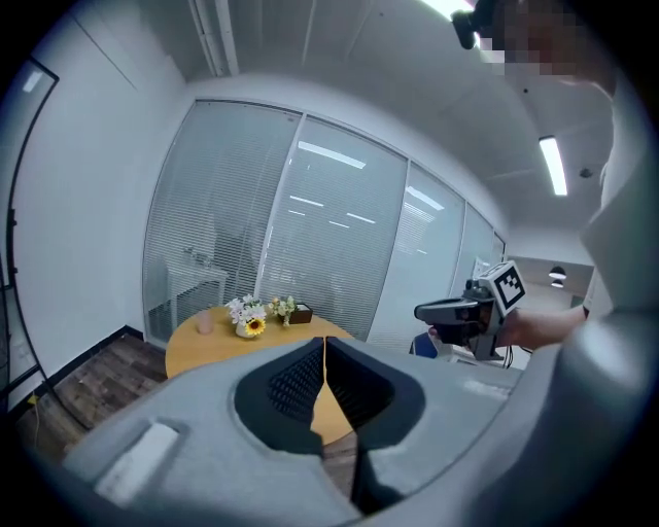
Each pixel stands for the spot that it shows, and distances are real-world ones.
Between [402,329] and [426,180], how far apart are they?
173.6cm

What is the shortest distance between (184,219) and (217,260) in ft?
1.486

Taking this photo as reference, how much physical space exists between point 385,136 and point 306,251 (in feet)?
4.741

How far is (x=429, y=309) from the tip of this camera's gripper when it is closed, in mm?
198

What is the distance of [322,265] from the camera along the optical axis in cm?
129.5

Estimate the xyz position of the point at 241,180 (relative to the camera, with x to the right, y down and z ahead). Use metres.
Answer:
(-0.677, -0.646, 1.059)

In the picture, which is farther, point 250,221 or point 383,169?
point 383,169

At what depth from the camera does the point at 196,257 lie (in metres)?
1.037

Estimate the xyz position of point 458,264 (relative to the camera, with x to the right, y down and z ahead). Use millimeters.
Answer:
(1793, 27, 1749)

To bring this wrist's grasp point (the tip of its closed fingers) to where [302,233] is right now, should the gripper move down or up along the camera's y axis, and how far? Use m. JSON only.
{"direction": "up", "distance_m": 0.286}

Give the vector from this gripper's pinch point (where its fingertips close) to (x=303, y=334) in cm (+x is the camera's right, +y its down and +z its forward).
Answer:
(-15.3, 38.6, 78.1)

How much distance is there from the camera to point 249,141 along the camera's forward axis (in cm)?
102.4

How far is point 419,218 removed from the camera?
4.879 feet

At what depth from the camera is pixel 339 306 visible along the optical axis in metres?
1.373

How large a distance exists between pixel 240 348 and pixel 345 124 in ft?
6.088

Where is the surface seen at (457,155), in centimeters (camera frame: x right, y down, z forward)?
(187.8, -153.0, 157.8)

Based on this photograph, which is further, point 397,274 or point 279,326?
point 397,274

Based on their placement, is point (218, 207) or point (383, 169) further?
point (383, 169)

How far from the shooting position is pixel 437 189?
1.528 meters

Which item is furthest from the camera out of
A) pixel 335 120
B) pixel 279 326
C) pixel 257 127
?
pixel 335 120

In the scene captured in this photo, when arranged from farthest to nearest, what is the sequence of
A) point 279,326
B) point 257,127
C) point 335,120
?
point 335,120 > point 257,127 > point 279,326

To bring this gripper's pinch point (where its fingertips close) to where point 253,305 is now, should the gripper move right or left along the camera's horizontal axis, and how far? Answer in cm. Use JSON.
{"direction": "left", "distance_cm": 38.5}

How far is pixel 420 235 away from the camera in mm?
1511

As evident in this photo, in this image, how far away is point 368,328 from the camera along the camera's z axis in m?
1.478

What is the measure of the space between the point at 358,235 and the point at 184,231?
147.2 centimetres

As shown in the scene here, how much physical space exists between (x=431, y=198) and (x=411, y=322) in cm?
146.8

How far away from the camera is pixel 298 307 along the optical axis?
104.9 cm
